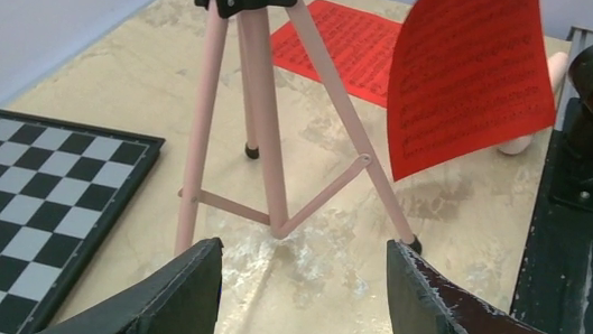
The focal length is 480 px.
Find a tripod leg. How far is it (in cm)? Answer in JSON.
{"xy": [216, 27], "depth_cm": 29.7}
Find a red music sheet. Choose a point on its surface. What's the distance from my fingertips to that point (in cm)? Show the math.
Where the fingertips would meet: at (302, 250), depth ≈ 14.8 cm
Red music sheet: at (470, 99), depth ≈ 48.8 cm
Ahead = object depth − fingertip depth = 48.8 − 14.8 = 34.0 cm
Right of the fingertips ≈ 15.2 cm
Down from the fingertips ≈ -9.7 cm
Straight-line distance = √(ahead² + right² + down²) = √(34.0² + 15.2² + (-9.7)²) = 38.5 cm
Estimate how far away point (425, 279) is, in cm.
10.6
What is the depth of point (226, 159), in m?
0.601
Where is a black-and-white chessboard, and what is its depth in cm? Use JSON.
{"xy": [1, 192], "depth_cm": 53.7}
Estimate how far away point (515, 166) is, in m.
0.592
